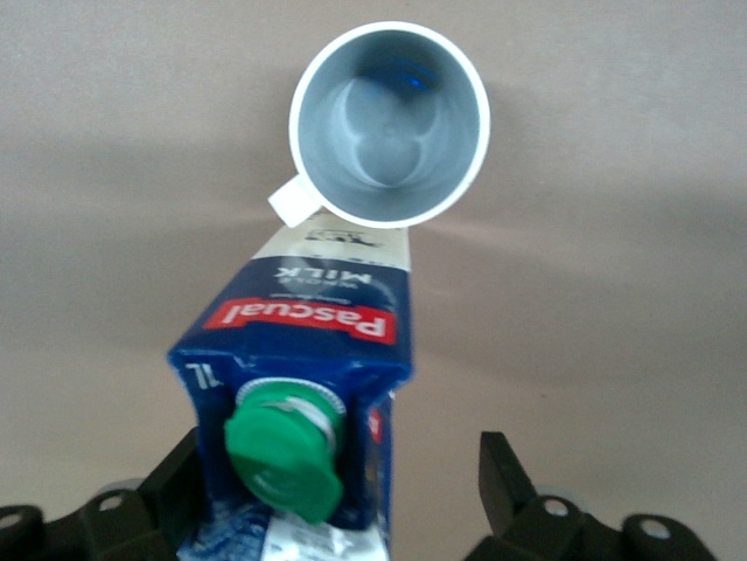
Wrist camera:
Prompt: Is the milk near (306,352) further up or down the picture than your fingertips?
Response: Up.

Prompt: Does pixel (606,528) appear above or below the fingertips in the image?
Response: Below.

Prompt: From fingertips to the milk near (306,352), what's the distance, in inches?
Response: 2.8

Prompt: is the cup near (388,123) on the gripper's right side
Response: Yes.

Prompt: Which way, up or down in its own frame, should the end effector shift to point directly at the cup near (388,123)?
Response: up

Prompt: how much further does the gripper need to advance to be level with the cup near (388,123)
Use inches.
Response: 4.9

